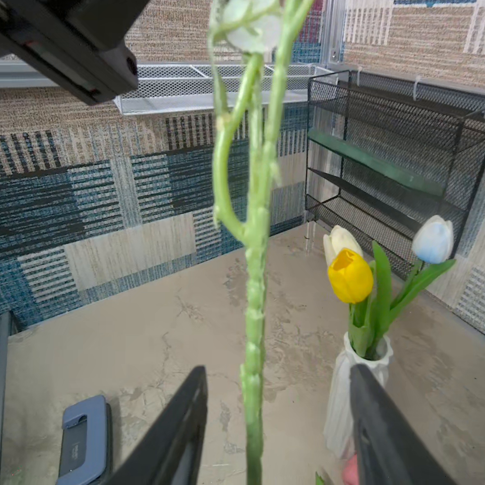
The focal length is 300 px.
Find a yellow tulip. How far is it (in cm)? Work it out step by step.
Position in the image: (349, 271)
Edges: (333, 261), (368, 295)
Span in pixels = √((368 - 333)² + (295 - 261)²) = 49 px
Physical span ≈ 3.9 cm
Depth = focal length × physical span / span in pixels = 300 × 3.9 / 49 = 23.9 cm
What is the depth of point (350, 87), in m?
0.69
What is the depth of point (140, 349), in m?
0.52
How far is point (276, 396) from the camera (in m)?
0.47
